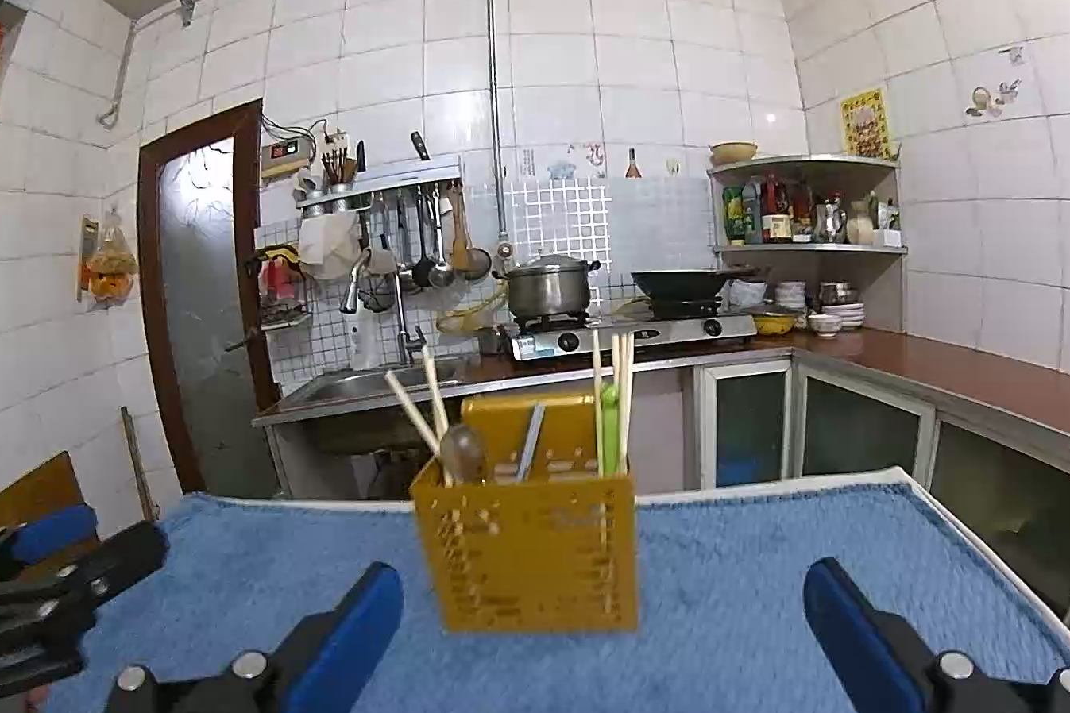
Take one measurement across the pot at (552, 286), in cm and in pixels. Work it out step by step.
Actual size ~ 17.6 cm
Opposite edges: (546, 255), (551, 316)
Apparent size = sqrt((551 - 546)**2 + (316 - 255)**2) = 61 px
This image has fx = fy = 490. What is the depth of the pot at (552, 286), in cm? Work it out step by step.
Distance from the camera = focal length * actual size / apparent size = 490 * 17.6 / 61 = 141.4 cm
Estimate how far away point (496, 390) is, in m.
1.174
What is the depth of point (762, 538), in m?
0.451
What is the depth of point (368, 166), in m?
1.431
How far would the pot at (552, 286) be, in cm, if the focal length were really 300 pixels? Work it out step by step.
Distance from the camera = focal length * actual size / apparent size = 300 * 17.6 / 61 = 86.6 cm
